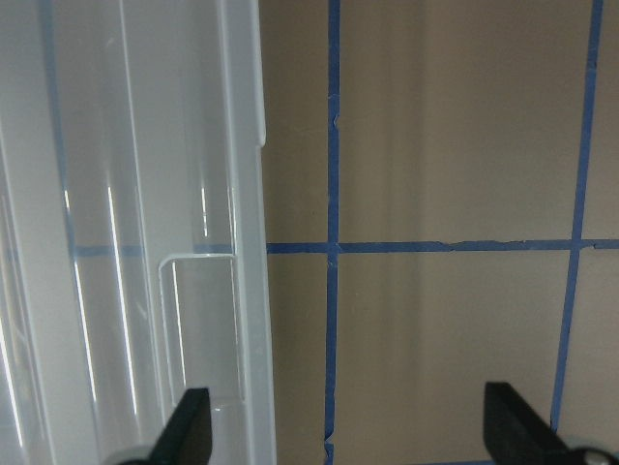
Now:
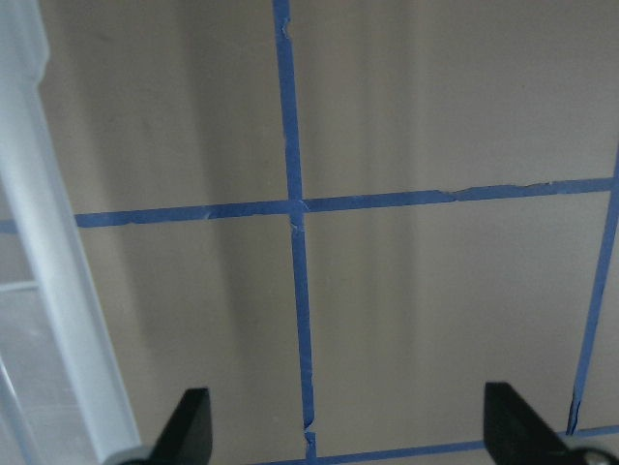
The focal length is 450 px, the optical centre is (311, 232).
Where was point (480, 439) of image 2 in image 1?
[472, 459]
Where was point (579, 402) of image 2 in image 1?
[556, 429]
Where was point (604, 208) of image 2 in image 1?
[565, 263]
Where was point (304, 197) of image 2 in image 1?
[339, 241]
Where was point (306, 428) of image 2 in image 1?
[326, 440]
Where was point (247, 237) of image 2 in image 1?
[293, 270]
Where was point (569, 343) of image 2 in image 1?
[544, 374]
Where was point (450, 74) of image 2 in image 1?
[449, 158]
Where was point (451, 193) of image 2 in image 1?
[449, 244]
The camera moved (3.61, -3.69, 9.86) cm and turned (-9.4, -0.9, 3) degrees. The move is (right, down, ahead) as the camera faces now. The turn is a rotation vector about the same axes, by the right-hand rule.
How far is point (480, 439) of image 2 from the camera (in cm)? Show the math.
In image 1: (472, 459)
Lens distortion: small
Corrected for the turn = (472, 459) rotated by (9.4, 0.9, -3) degrees = (479, 366)
Parallax in y = 366 − 439 = -73 px
Pixels from centre = 366 − 232 = 134 px
Depth = (focal length × move down − pixels from centre × move ahead) / parallax = (450 × (-3.69) − 134 × 9.86) / (-73) = (-1660.5 − 1321.24) / (-73) = -2981.74 / (-73) = 40.8 cm
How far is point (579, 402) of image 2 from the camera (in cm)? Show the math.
In image 1: (556, 429)
Lens distortion: small
Corrected for the turn = (556, 429) rotated by (9.4, 0.9, -3) degrees = (560, 335)
Parallax in y = 335 − 402 = -67 px
Pixels from centre = 335 − 232 = 103 px
Depth = (focal length × move down − pixels from centre × move ahead) / parallax = (450 × (-3.69) − 103 × 9.86) / (-67) = (-1660.5 − 1015.58) / (-67) = -2676.08 / (-67) = 39.9 cm
